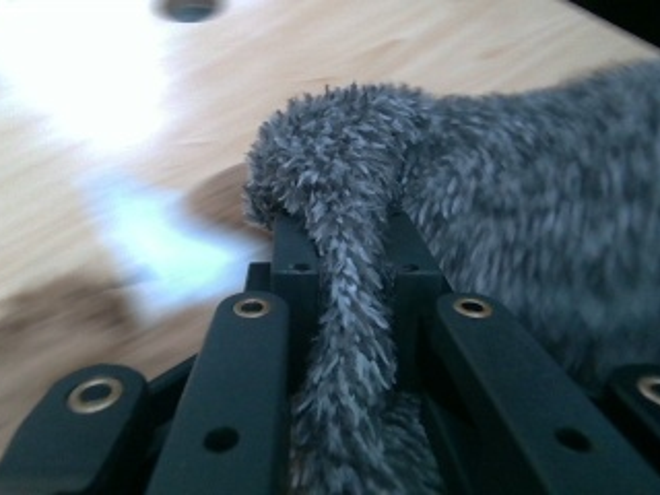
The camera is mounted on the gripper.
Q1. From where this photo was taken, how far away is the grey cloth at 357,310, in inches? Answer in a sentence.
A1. Relative to the camera, the grey cloth at 357,310 sits at a depth of 3.3 inches.

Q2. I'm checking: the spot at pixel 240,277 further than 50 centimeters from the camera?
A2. no

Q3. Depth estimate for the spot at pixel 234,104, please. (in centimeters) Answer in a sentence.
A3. Looking through the camera, the spot at pixel 234,104 is about 28.9 centimeters away.

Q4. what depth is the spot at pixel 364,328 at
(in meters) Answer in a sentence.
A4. Looking through the camera, the spot at pixel 364,328 is about 0.083 meters away.

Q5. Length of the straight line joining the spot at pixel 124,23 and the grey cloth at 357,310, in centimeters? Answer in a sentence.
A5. A string stretched from the spot at pixel 124,23 to the grey cloth at 357,310 would measure 33.7 centimeters.

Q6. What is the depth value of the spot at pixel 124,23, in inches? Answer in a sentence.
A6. Looking through the camera, the spot at pixel 124,23 is about 12.8 inches away.

